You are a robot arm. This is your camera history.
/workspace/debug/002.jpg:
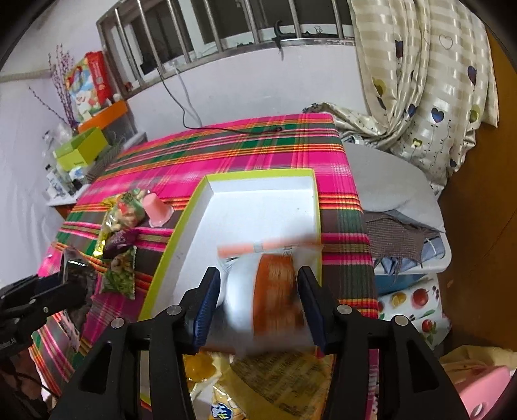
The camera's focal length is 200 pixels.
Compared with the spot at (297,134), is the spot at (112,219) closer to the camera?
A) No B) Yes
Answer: B)
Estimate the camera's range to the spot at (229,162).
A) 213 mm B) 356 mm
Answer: B)
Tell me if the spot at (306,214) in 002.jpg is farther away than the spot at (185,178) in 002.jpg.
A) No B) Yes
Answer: A)
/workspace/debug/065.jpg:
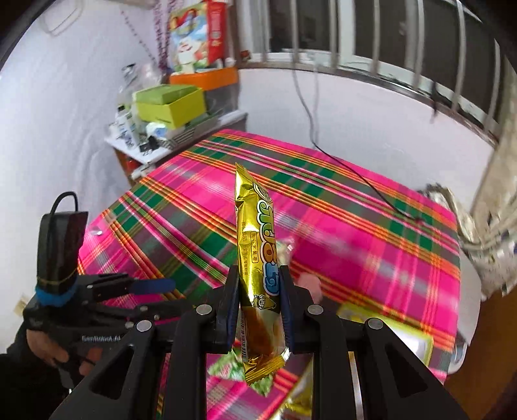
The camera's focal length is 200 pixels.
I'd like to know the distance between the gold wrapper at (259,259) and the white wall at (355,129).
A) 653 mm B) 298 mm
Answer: A)
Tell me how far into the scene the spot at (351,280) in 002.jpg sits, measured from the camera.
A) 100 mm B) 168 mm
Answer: B)
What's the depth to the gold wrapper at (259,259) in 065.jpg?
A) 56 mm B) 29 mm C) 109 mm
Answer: C)
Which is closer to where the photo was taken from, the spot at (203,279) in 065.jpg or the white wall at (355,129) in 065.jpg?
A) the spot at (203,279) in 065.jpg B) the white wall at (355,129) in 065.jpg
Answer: A)
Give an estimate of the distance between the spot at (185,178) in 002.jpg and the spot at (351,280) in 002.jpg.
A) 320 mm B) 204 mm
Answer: A)
